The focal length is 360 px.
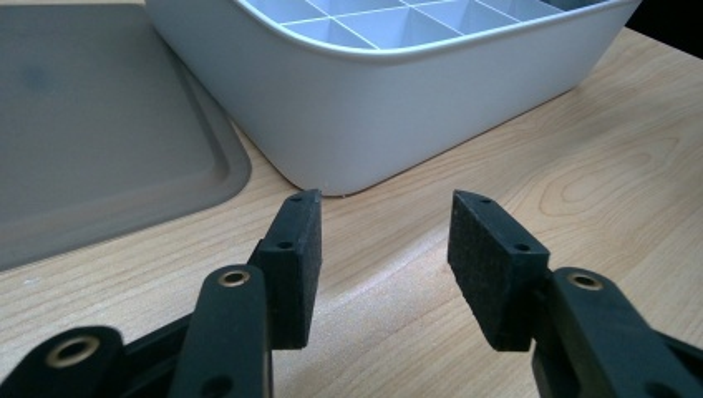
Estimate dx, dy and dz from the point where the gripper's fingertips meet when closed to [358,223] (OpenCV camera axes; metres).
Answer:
(-0.006, 0.004, 0.057)

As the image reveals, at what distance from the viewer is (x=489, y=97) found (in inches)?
7.85

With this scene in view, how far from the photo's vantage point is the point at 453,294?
151mm

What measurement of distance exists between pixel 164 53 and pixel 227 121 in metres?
0.085

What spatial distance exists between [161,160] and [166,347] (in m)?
0.138

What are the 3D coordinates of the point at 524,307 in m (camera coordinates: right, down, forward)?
(0.035, 0.022, 0.073)

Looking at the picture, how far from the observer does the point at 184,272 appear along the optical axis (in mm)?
140

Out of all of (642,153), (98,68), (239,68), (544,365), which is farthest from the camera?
(642,153)

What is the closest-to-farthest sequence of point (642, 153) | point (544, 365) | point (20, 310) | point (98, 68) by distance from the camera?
point (544, 365) < point (20, 310) < point (98, 68) < point (642, 153)

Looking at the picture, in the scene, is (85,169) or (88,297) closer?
(88,297)

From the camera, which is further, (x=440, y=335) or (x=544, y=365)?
(x=440, y=335)

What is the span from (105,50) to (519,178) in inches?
10.76

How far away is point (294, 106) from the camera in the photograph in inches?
5.57

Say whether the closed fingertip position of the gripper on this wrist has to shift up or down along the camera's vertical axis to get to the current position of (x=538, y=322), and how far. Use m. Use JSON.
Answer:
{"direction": "down", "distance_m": 0.017}

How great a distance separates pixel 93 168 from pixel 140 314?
0.081m

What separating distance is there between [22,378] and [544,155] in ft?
0.839

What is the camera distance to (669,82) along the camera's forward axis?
0.351m

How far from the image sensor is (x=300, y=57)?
12.3 cm

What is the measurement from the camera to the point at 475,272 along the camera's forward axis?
88 mm

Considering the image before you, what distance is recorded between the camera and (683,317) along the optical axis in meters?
0.159

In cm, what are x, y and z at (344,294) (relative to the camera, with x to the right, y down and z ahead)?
(-0.3, 3.8, 14.4)

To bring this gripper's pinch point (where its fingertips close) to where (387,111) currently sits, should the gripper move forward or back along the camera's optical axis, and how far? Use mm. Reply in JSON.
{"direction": "forward", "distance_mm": 32}

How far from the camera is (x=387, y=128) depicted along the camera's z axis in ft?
0.506

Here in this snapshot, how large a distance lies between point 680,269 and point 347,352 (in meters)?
0.176

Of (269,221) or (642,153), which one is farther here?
(642,153)

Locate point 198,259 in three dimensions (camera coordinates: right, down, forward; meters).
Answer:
(-0.062, 0.024, 0.145)

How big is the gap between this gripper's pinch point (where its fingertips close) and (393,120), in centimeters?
5.8
